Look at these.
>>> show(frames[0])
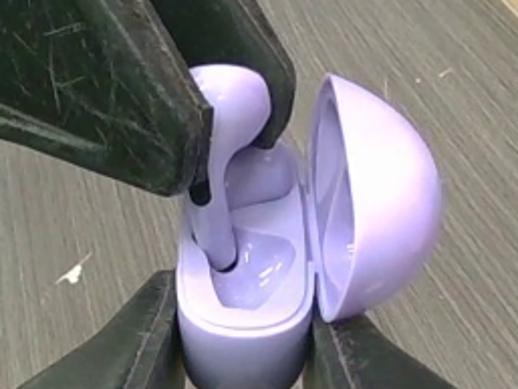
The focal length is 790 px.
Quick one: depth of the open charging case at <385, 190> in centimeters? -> Approximately 11.0 cm
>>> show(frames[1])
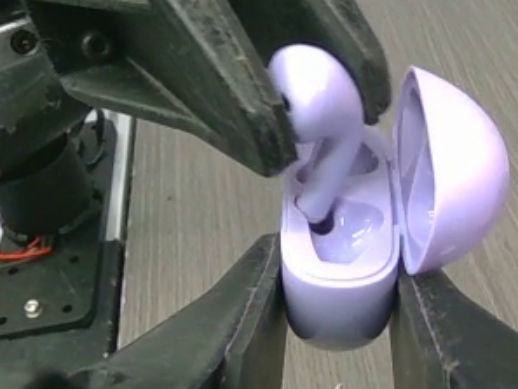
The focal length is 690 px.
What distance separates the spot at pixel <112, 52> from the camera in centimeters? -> Approximately 16.1 cm
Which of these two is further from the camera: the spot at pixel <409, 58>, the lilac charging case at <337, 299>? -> The spot at pixel <409, 58>
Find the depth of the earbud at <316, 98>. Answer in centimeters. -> Approximately 10.6 cm
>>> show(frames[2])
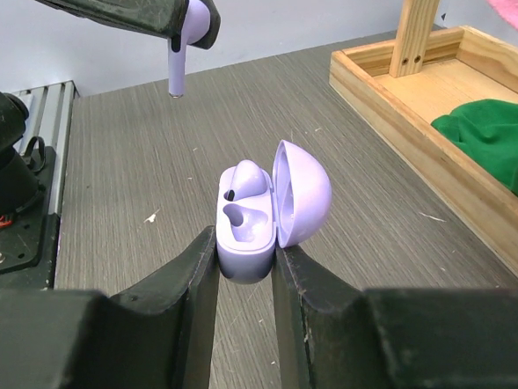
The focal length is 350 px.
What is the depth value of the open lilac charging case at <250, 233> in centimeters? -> Approximately 11.9 cm
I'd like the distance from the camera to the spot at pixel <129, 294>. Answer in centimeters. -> Approximately 7.7 cm
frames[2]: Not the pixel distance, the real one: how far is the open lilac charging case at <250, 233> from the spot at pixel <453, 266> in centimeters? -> Approximately 26.6 cm
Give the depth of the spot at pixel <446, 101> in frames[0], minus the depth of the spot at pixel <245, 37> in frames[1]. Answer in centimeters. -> 34.4 cm
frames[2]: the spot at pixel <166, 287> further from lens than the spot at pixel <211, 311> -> No
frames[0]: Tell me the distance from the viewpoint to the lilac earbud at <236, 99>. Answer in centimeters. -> Approximately 11.1 cm
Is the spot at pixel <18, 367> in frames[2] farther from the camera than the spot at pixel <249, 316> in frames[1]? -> No
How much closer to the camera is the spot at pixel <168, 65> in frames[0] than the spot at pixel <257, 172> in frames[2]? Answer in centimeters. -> 2.9 cm
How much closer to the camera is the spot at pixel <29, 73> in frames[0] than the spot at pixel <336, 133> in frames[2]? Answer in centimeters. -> 34.5 cm
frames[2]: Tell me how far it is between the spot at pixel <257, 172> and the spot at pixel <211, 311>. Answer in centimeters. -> Approximately 5.3 cm
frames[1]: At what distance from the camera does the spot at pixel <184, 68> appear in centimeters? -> Approximately 12.5 cm
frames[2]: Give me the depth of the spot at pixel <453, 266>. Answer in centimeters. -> Approximately 31.1 cm
